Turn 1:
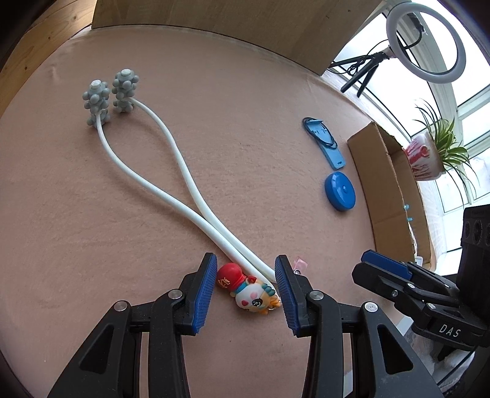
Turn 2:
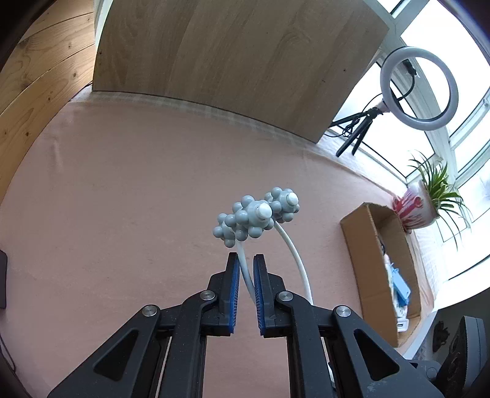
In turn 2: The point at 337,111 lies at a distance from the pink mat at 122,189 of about 46.1 cm.
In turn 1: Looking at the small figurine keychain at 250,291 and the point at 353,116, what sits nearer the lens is the small figurine keychain at 250,291.
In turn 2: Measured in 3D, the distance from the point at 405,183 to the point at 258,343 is 124.4 cm.
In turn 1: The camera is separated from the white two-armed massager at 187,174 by 13.3 cm.
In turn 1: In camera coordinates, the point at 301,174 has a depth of 19.6 cm.
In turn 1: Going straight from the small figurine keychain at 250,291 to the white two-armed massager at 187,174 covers 9.3 cm.
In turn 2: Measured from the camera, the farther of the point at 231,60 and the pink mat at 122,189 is the point at 231,60.
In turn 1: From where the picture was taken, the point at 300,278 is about 9.1 cm away.
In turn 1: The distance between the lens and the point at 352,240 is 20.3 cm.
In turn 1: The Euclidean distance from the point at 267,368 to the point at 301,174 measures 19.3 cm.
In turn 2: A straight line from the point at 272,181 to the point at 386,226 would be 30.7 cm long.
